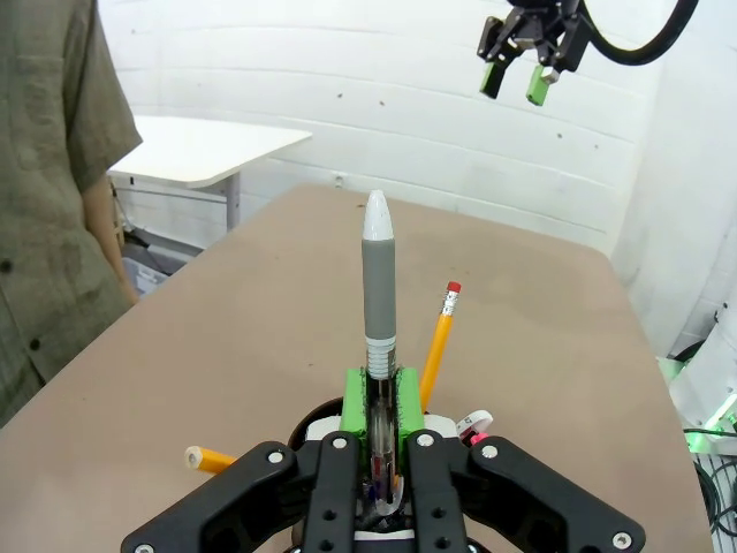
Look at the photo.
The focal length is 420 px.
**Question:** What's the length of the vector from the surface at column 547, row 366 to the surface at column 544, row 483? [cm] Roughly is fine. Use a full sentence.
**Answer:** A string stretched from the surface at column 547, row 366 to the surface at column 544, row 483 would measure 34 centimetres.

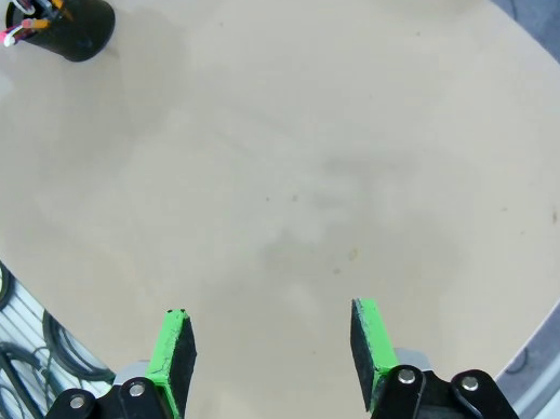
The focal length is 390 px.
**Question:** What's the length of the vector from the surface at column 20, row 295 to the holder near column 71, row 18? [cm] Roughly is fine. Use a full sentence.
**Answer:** A string stretched from the surface at column 20, row 295 to the holder near column 71, row 18 would measure 49 centimetres.

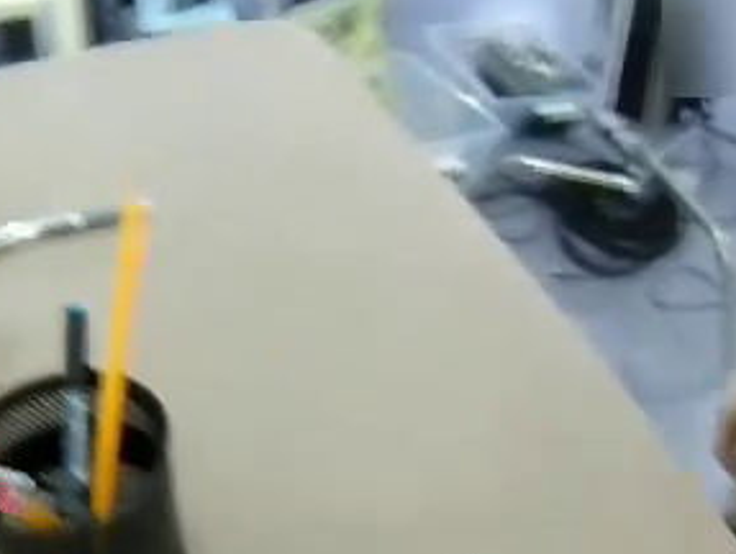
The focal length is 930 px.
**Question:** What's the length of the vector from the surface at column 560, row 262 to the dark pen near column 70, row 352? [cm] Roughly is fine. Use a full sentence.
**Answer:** A string stretched from the surface at column 560, row 262 to the dark pen near column 70, row 352 would measure 181 centimetres.

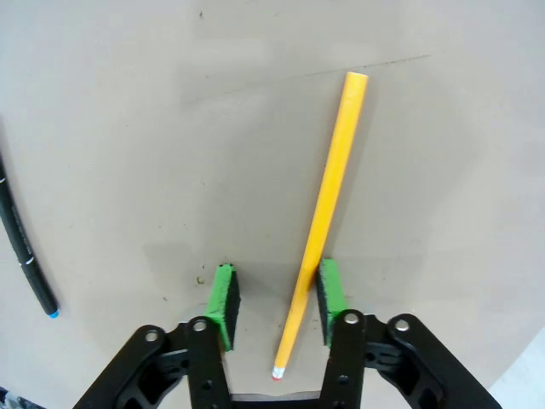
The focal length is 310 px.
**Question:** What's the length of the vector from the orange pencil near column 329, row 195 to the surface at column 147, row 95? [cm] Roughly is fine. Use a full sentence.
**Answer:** A string stretched from the orange pencil near column 329, row 195 to the surface at column 147, row 95 would measure 8 centimetres.

